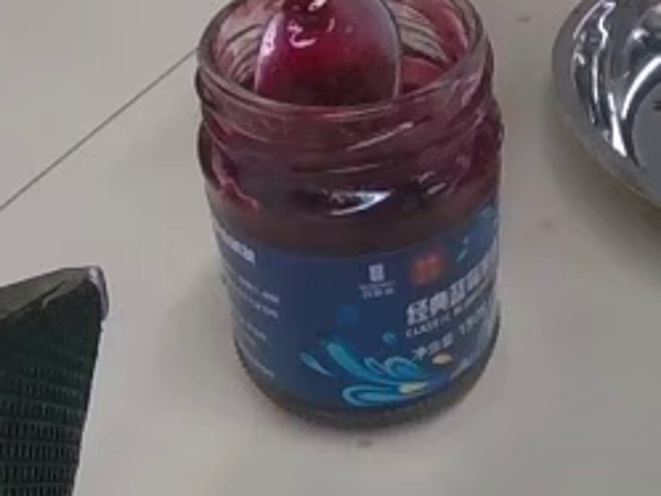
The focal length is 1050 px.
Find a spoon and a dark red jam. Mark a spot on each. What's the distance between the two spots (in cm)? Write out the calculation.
Spoon: at (330, 51), depth ≈ 19.0 cm
Dark red jam: at (354, 210), depth ≈ 18.4 cm
Difference in the image plane ≈ 2.9 cm
Depth difference = 19.0 - 18.4 = 0.6 cm
Total distance = √(difference in the image plane² + depth difference²) = √(2.9² + 0.6²) = 3.0 cm
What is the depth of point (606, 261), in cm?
25.5
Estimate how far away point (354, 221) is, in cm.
18.5
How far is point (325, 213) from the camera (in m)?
0.18
